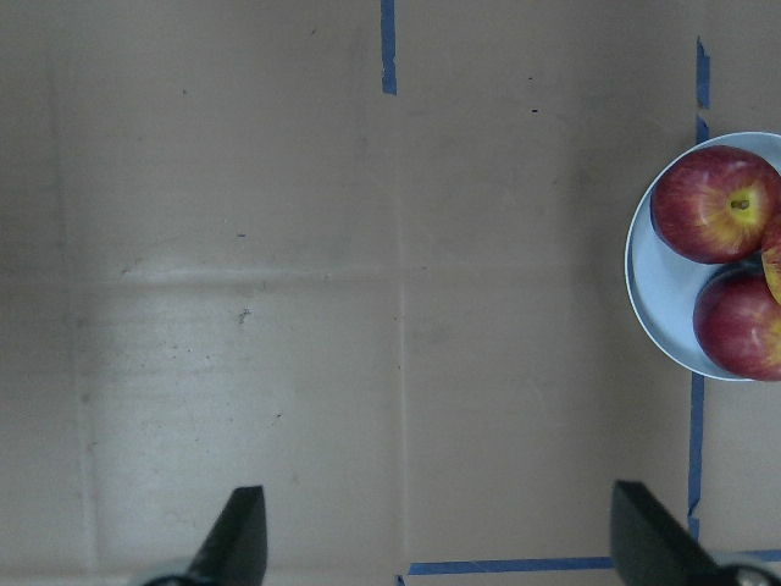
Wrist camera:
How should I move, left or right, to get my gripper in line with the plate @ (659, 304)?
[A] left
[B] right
B
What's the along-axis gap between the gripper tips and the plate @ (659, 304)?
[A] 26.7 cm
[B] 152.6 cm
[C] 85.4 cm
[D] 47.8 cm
A
